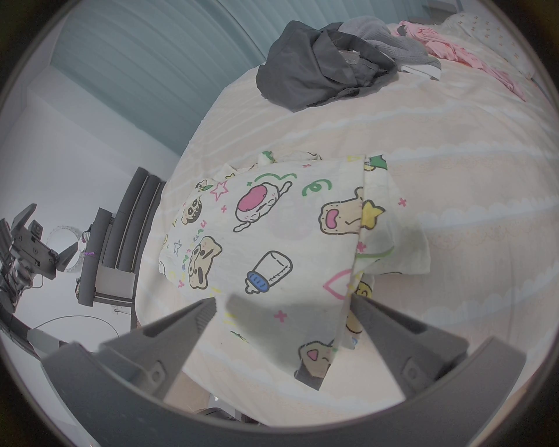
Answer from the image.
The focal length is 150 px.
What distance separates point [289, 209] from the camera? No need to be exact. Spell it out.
eleven centimetres
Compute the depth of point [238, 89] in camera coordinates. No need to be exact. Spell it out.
fifty-eight centimetres
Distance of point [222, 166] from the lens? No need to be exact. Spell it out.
twenty-nine centimetres
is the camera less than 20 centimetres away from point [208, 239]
yes
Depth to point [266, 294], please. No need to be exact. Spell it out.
ten centimetres
